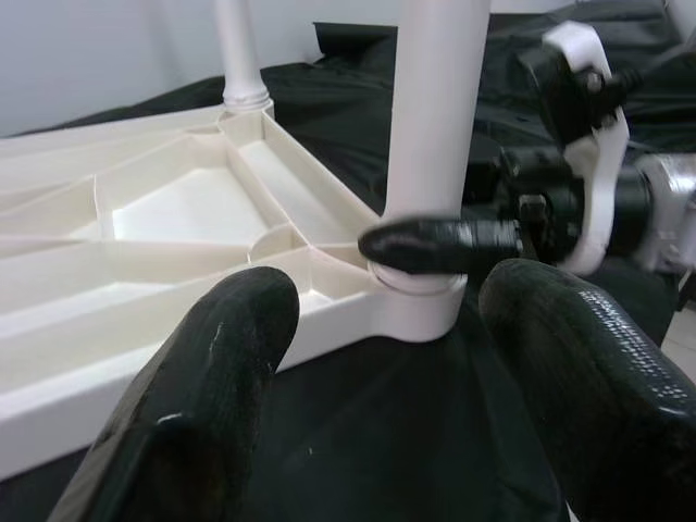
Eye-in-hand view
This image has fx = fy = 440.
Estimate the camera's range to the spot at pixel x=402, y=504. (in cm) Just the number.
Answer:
18.9
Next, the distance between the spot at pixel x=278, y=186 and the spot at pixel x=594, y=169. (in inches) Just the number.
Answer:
9.8
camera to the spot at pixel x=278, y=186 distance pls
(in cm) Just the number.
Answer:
37.9
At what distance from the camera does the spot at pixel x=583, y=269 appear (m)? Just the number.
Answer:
0.217
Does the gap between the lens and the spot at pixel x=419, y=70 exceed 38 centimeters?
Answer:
No.
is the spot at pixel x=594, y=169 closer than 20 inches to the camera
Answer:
Yes.
